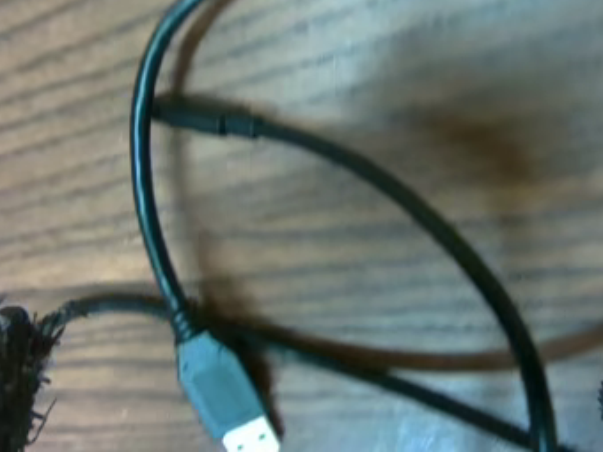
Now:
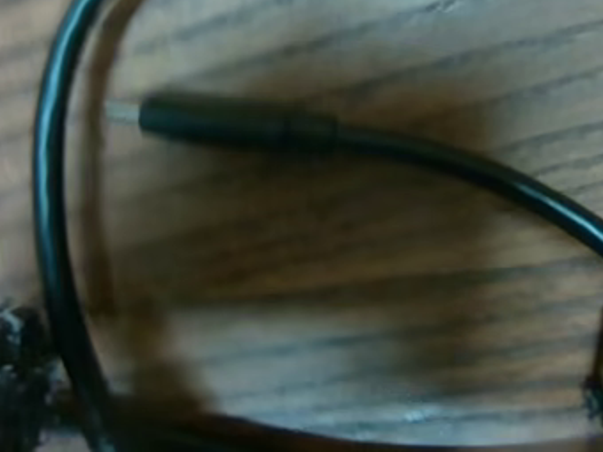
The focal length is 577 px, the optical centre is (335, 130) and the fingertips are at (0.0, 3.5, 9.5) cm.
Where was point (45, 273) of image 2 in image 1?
[139, 212]
